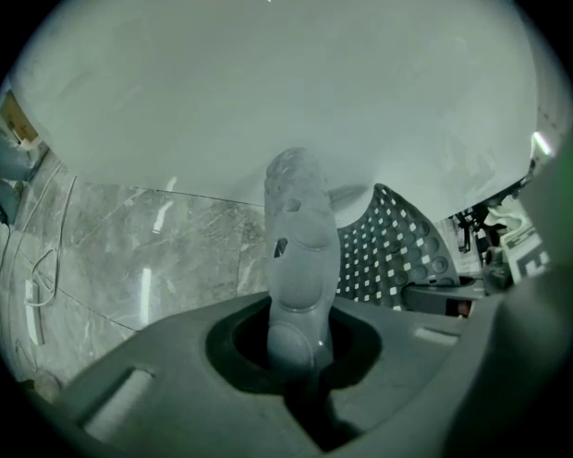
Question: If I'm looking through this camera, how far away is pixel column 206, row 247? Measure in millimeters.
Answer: About 289 mm.

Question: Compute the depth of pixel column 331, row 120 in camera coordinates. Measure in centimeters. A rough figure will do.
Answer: About 14 cm.

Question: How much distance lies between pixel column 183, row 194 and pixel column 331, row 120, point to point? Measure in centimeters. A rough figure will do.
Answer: About 36 cm.

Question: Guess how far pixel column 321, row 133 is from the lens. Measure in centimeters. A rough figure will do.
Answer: About 16 cm.

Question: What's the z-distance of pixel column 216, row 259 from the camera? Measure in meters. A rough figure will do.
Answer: About 0.29 m.

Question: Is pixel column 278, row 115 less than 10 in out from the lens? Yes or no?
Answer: Yes.

